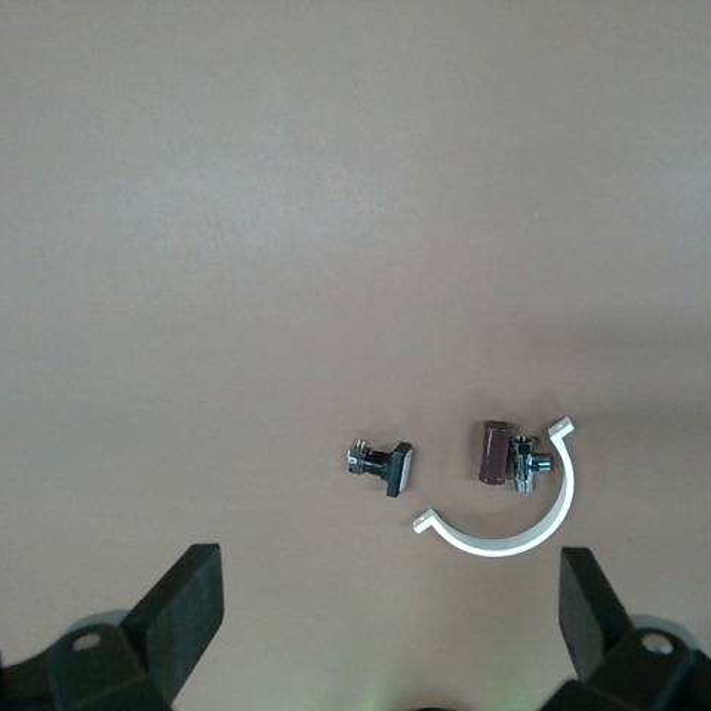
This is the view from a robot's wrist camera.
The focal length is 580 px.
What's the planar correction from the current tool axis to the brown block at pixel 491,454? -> The sideways and vertical offset from the gripper's axis to the brown block at pixel 491,454 is 7.5 cm to the right and 6.8 cm down.
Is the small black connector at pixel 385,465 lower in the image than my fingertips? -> No.
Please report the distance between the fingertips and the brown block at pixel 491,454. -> I'd put it at 42.7 cm.
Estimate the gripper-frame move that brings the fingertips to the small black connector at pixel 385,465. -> It's 3.3 cm to the left, 8.3 cm down and 42.3 cm forward.
